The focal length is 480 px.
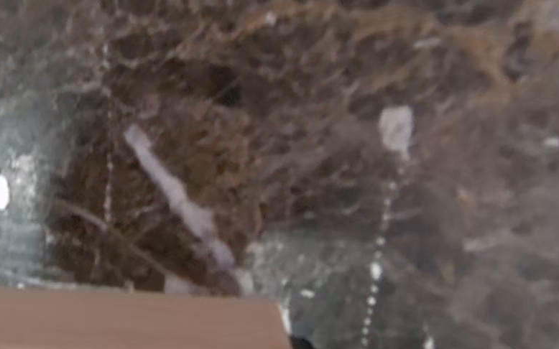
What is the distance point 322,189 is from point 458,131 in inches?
1.21

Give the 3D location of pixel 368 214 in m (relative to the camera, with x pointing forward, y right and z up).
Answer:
(0.127, 0.019, -0.008)

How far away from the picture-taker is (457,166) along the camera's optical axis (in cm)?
12.6

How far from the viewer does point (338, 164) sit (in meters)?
0.120

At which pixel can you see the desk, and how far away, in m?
(486, 109), 0.121 m

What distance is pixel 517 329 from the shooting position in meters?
0.150

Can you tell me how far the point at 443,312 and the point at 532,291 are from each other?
0.020m

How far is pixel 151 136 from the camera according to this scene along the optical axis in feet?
0.354

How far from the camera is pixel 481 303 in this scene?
144mm

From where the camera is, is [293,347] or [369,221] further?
[369,221]

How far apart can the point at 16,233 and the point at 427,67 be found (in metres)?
0.101

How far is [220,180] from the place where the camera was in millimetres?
116

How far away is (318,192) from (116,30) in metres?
0.058

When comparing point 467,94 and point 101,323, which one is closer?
point 101,323

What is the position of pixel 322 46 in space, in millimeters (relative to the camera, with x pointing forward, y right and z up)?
(107, 8, 25)

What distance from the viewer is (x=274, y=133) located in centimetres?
11.4

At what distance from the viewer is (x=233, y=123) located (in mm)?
111
